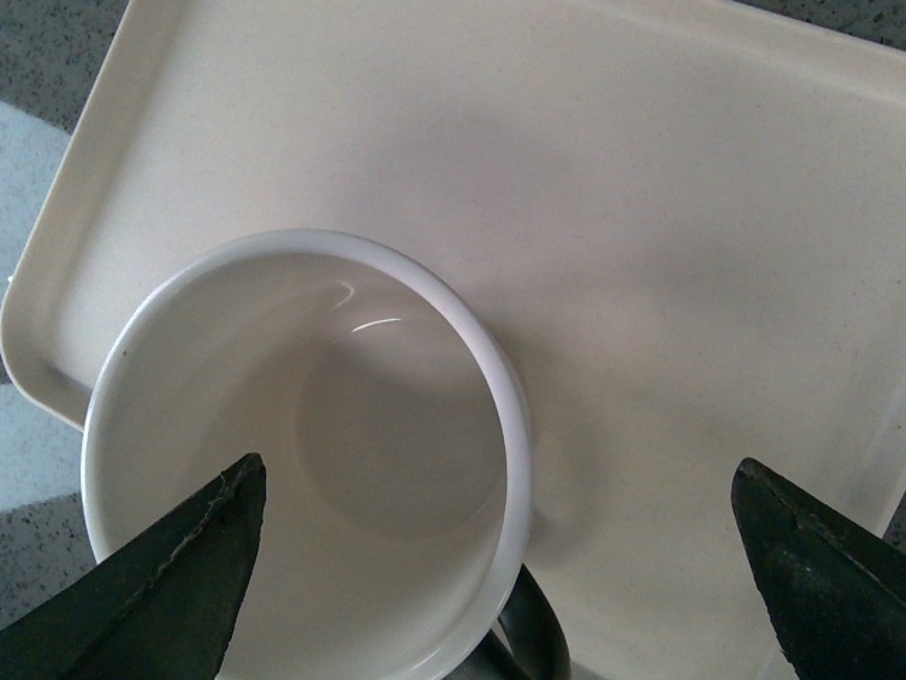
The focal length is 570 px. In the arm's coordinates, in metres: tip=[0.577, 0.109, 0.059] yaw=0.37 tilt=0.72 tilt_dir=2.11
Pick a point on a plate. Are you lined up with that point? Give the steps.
Plate: at (680, 255)
Spot straight below the gripper: (497, 473)
Offset right in the image ≈ 0.054 m
Offset up in the image ≈ 0.067 m
Image right, in the arm's axes = (cos(yaw), sin(yaw)) = (cos(0.37), sin(0.37)) = (0.932, 0.362)
Image up, in the arm's axes = (-sin(yaw), cos(yaw)) = (-0.362, 0.932)
Move = offset right × image right + offset up × image up = 0.054 × (0.932, 0.362) + 0.067 × (-0.362, 0.932) = (0.026, 0.082) m
New position = tip + move = (0.577, 0.109) + (0.026, 0.082) = (0.603, 0.191) m
Distance to move = √(0.026² + 0.082²) = 0.086 m
Lined up (within 0.02 m)? 0.086 ≥ 0.02, so no
